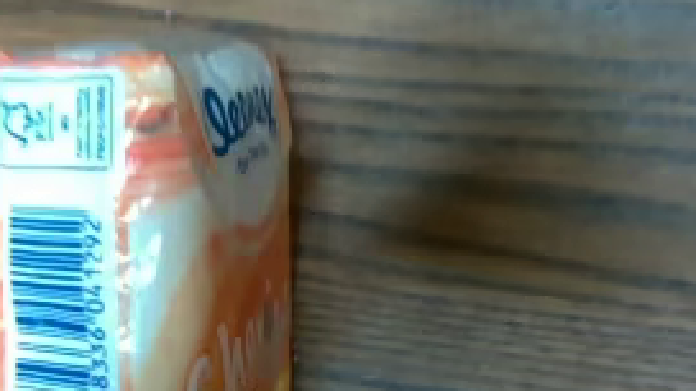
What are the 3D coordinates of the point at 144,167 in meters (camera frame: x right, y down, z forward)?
(-0.023, -0.003, 0.091)

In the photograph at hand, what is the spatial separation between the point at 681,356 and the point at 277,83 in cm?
7.5

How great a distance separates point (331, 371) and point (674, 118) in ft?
0.22

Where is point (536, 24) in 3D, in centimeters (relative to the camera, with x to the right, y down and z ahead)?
(2.9, -2.7, 13.3)

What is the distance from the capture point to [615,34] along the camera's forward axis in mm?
131

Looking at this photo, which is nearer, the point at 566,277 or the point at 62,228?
the point at 62,228

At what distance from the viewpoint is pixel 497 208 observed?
0.14m

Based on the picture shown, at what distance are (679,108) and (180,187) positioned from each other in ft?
0.26

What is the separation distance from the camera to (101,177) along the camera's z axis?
0.09 meters

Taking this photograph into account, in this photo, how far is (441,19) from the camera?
0.445ft

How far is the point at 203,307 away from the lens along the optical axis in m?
0.10

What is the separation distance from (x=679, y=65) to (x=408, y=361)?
0.207 ft

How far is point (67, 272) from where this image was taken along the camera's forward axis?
3.59 inches

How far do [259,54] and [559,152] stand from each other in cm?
4.9

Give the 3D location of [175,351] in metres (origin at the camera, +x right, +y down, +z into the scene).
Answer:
(-0.020, 0.018, 0.095)

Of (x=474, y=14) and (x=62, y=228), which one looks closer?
(x=62, y=228)

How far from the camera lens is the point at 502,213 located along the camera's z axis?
0.449 feet

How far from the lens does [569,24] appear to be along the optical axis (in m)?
0.13

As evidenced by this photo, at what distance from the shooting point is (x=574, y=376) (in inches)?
5.41

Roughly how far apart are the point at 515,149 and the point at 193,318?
6.3 cm
